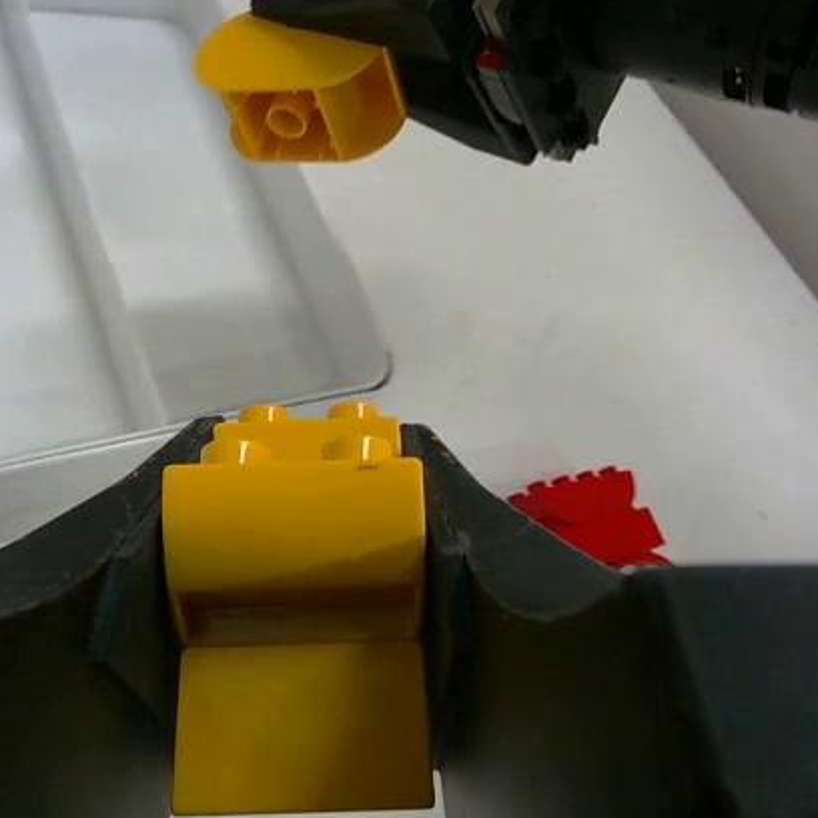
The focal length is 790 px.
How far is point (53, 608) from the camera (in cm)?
6.5
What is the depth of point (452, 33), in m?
0.205
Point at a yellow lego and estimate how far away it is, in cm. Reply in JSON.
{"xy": [295, 528], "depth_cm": 9.5}
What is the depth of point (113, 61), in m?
0.409
